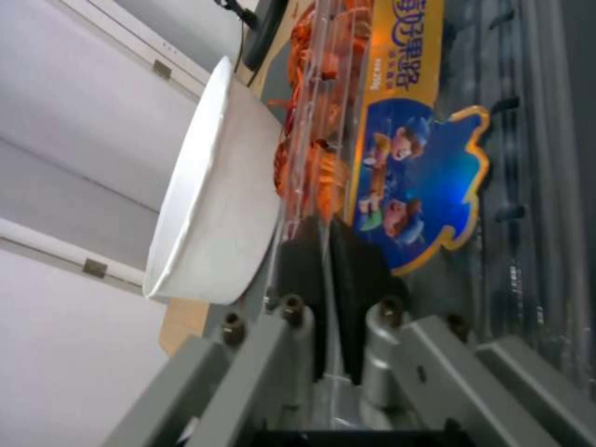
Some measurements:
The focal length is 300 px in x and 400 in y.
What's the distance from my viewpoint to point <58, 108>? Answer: About 80.7 centimetres.
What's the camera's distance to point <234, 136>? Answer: About 27.9 centimetres.
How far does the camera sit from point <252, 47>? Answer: About 57.6 centimetres.
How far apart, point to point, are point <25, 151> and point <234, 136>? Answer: About 92.1 centimetres.
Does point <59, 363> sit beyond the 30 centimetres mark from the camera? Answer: Yes.
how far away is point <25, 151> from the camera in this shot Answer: About 84.8 centimetres.
